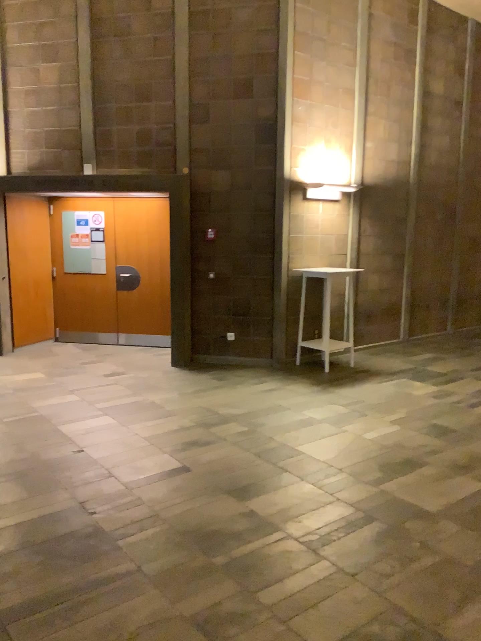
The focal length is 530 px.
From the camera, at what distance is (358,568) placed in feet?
8.11

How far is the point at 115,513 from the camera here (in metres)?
2.92

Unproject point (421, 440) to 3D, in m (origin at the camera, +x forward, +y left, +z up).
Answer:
(4.02, -1.37, -0.96)

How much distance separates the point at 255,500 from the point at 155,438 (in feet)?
3.92

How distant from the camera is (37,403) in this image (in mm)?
4812

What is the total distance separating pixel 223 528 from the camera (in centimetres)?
279

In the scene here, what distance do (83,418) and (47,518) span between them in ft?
5.34

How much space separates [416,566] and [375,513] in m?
0.48

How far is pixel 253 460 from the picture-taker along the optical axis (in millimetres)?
3643

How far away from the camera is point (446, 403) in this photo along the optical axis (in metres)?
4.86

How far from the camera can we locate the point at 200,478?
3365mm

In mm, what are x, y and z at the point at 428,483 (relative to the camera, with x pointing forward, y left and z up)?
(3326, -1183, -1064)

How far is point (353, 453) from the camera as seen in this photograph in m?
3.78

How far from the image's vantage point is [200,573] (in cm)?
241

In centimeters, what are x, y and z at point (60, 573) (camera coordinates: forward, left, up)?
(240, 81, -117)

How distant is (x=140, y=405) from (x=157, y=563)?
2373 mm
